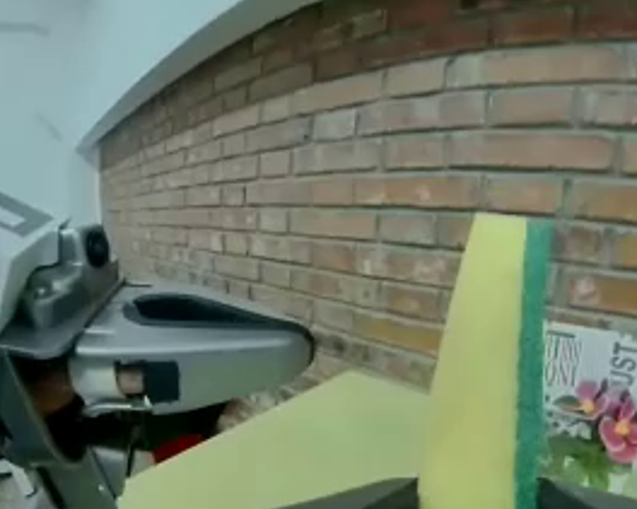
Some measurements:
Prompt: Compared with the sponge at x=483, y=428, is point x=597, y=367 farther from the camera?
Response: yes

Prompt: Tell me the distance from the camera to point x=244, y=324. (Unit: millimetres)
Response: 185 millimetres

Prompt: Next: point x=433, y=322 or point x=220, y=109, which is closer to the camera?
Response: point x=433, y=322

Prompt: Is point x=351, y=66 farther from the camera than point x=618, y=266?
Response: yes

